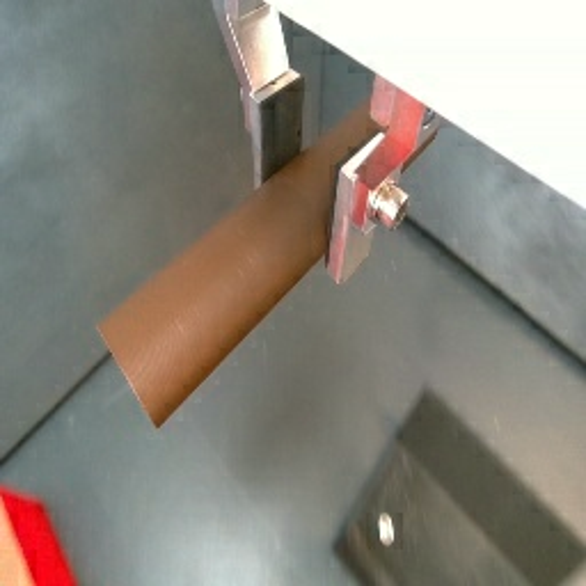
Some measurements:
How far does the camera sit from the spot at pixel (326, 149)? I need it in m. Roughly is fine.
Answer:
0.15 metres, roughly.
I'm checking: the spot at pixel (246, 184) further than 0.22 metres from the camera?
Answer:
Yes.
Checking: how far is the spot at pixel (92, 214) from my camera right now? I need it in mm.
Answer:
The spot at pixel (92, 214) sits about 287 millimetres away.
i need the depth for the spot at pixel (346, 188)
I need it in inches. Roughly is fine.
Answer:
Maybe 4 inches.
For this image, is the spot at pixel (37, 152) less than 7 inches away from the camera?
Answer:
No.
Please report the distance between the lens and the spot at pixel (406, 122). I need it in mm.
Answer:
The spot at pixel (406, 122) sits about 104 millimetres away.
